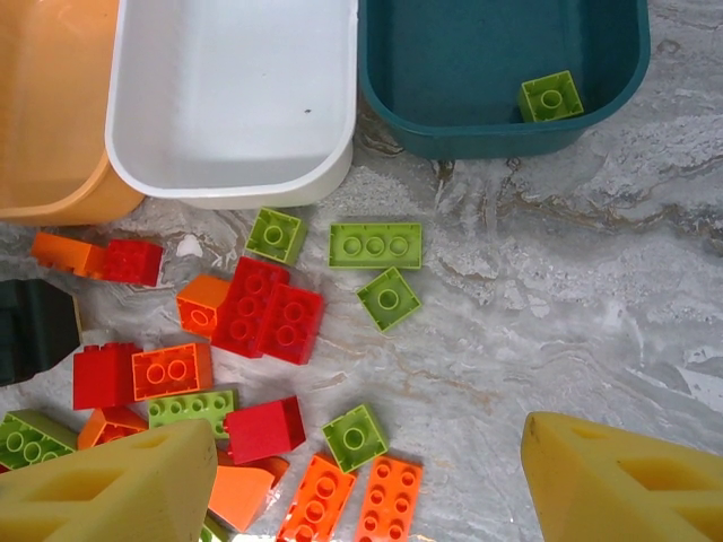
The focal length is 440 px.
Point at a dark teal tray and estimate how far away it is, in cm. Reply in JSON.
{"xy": [445, 64], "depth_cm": 32.7}
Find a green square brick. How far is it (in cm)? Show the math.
Location: (355, 435)
Endpoints: (343, 415), (368, 461)
Apparent size = √((368 - 343)² + (461 - 415)²) = 52 px
True size ≈ 3.1 cm
Distance from the camera = focal length × true size / apparent size = 440 × 3.1 / 52 = 26.2 cm
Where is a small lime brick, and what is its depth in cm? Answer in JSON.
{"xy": [209, 405], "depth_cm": 30.0}
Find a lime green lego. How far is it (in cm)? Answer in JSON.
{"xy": [548, 98], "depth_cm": 29.1}
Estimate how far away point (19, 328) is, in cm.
26.8
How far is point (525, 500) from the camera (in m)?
0.271
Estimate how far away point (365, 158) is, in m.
0.327
